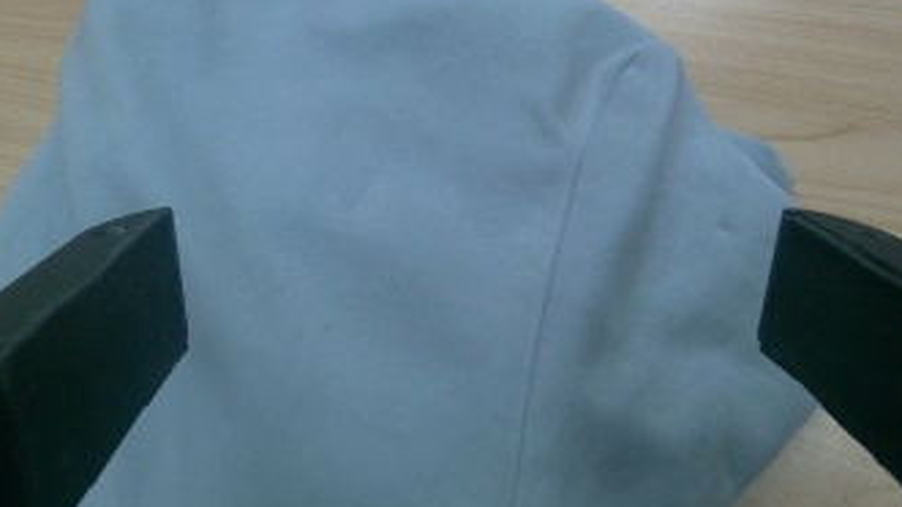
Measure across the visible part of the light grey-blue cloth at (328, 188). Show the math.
True size ≈ 22.6 cm
Opposite edges: (14, 188), (786, 188)
Size in pixels = 786 - 14 = 772 px
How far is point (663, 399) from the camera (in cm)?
13.1
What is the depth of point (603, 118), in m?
0.157
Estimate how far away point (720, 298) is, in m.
0.140
